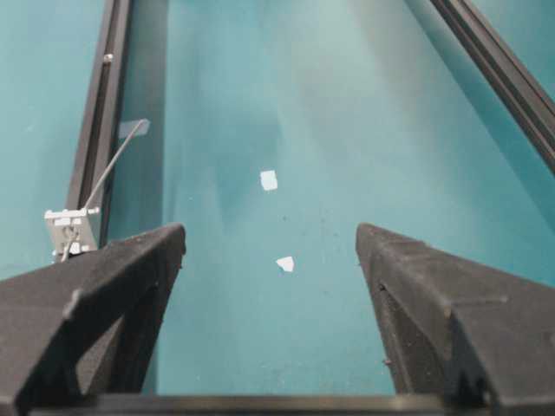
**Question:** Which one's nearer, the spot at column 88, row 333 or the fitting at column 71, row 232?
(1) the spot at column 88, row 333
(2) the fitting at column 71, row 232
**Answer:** 1

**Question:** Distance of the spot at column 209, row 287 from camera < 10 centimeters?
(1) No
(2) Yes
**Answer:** 1

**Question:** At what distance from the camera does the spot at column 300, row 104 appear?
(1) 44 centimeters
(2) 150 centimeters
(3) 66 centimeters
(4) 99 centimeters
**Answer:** 1

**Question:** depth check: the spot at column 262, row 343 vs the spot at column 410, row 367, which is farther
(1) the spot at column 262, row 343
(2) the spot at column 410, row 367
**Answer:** 1

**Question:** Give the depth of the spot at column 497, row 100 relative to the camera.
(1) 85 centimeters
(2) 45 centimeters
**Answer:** 2

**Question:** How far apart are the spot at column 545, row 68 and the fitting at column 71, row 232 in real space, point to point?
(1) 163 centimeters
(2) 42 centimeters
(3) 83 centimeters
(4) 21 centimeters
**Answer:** 2

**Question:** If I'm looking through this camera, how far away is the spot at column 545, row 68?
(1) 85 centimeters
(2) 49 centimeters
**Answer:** 2

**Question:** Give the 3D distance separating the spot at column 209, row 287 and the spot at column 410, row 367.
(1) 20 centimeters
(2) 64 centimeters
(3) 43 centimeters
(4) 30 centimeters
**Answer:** 1

